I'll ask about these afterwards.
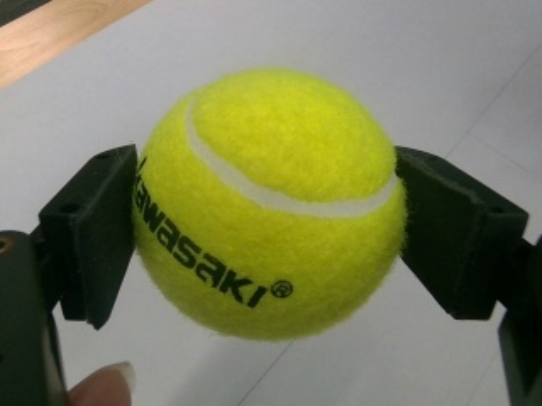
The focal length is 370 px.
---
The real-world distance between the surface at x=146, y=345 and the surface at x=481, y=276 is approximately 0.18 m.
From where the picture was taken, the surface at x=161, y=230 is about 0.09 m away.
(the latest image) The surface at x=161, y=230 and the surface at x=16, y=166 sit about 0.23 m from each other.
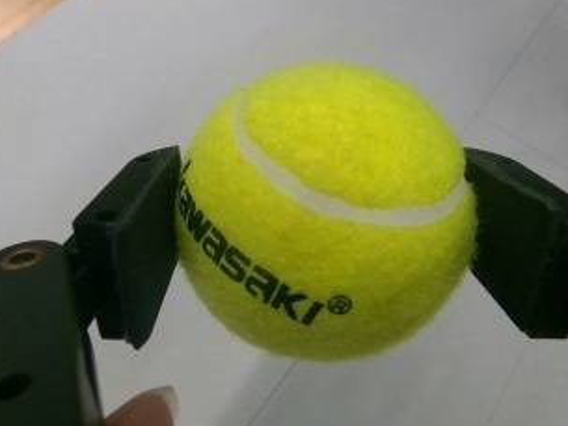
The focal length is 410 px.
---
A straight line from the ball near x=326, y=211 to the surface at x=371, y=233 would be 0.01 m long.
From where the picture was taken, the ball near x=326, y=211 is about 0.08 m away.
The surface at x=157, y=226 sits 0.09 m from the camera.
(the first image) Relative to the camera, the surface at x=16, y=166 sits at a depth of 0.25 m.
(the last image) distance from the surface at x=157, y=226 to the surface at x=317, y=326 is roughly 0.04 m
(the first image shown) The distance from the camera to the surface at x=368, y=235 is 0.09 m.
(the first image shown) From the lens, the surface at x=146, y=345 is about 0.21 m away.
